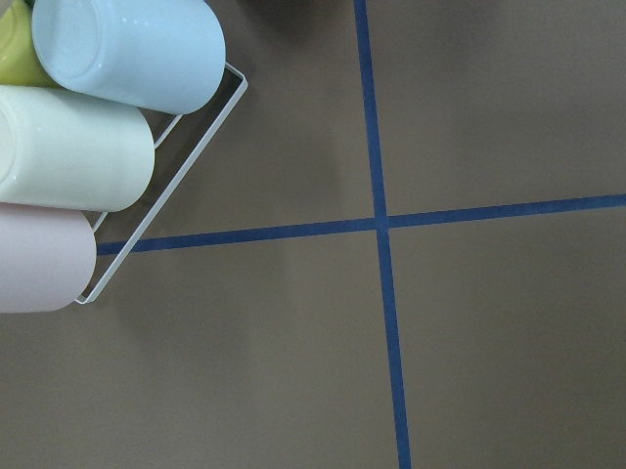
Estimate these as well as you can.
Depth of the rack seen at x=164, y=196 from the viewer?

~0.369 m.

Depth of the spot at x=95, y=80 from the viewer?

~0.225 m.

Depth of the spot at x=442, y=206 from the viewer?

~0.369 m.

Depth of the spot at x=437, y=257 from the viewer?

~0.368 m.

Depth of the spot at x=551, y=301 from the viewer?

~0.365 m.

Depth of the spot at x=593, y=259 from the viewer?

~0.365 m.

